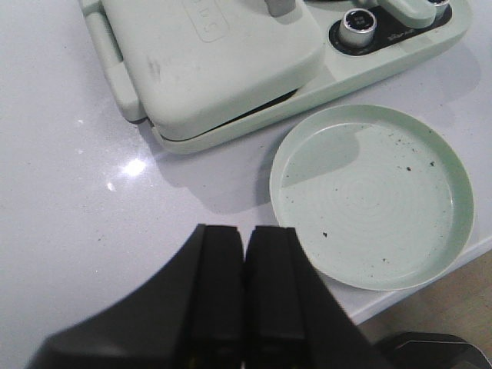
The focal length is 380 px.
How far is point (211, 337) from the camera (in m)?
0.070
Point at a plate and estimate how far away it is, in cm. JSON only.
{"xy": [371, 188], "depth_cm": 36.9}
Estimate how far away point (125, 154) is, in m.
0.396
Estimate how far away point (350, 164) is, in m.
0.380
